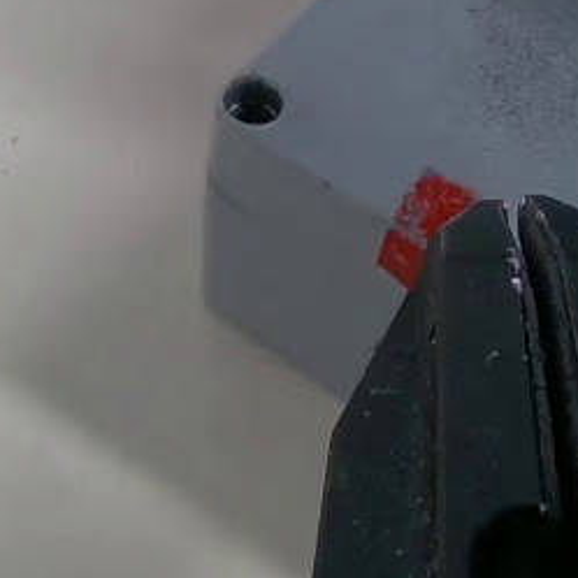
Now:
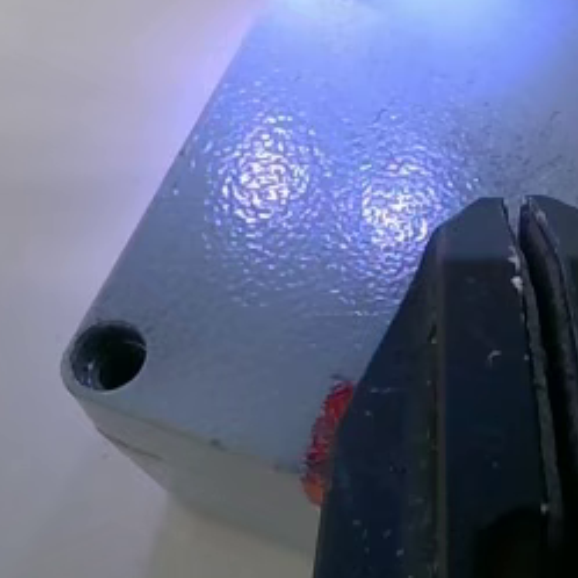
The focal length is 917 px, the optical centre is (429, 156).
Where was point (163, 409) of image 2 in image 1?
[291, 147]
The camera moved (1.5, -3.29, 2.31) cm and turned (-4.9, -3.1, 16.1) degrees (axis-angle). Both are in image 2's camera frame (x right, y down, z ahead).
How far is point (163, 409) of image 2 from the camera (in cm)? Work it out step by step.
Match in image 1: (291, 147)
Lens distortion: small
With the camera's turn undone = (291, 147) rotated by (4.9, 3.1, -16.1) degrees = (332, 101)
Disparity in y = 101 - 409 = -308 px
Pixels from centre = 101 - 156 = -55 px
Depth = (focal length * move down - pixels from centre * move ahead) / disparity = (917 * (-3.29) - (-55) * 2.31) / (-308) = (-3016.93 - (-127.05)) / (-308) = -2889.88 / (-308) = 9.4 cm
